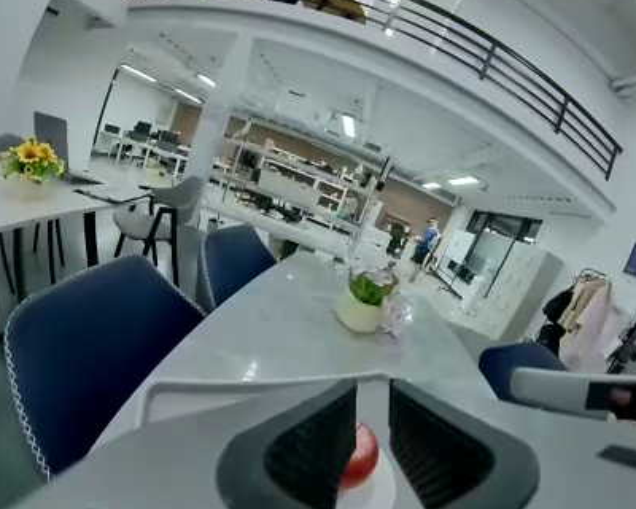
Tell me how far into the scene the surface at column 554, row 199 sits, measured from the camera.
[A] 2.76 meters
[B] 5.07 meters
[C] 0.82 meters
[D] 1.51 meters
[A]
ok so the surface at column 520, row 108 and the surface at column 506, row 153, which one is further away from the camera in this shot
[A] the surface at column 506, row 153
[B] the surface at column 520, row 108
[A]
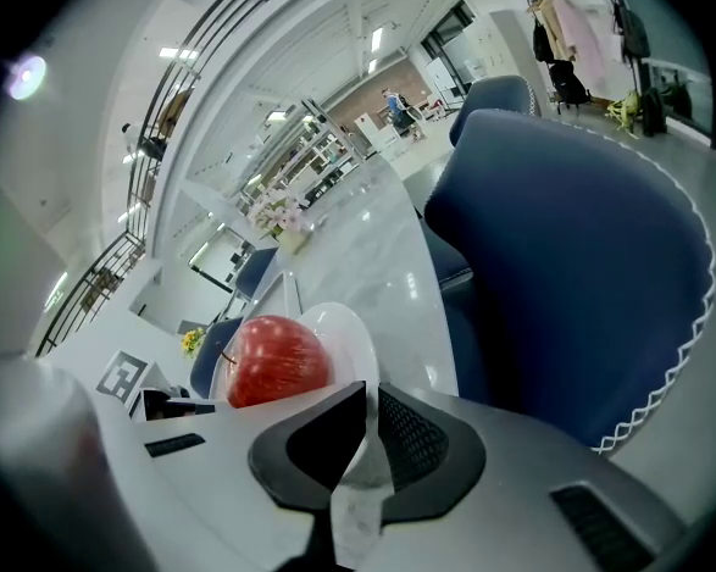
Tell me how far into the scene the apple at column 277, row 359 sits, measured from the camera.
[A] 0.52 meters
[B] 1.13 meters
[C] 0.24 meters
[D] 0.11 meters
[D]
ok so the surface at column 422, row 282 and the surface at column 398, row 179, which one is further away from the camera in this shot
[A] the surface at column 422, row 282
[B] the surface at column 398, row 179
[B]
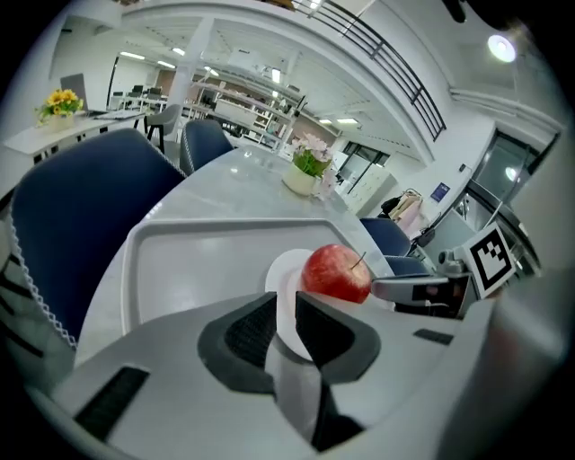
Tell me how far into the scene the apple at column 337, row 274 sits, measured from the camera.
[A] 0.28 meters
[B] 0.12 meters
[C] 0.18 meters
[B]
ok so the surface at column 221, row 175 and the surface at column 394, row 217, which one is further away from the camera in this shot
[A] the surface at column 394, row 217
[B] the surface at column 221, row 175
[A]
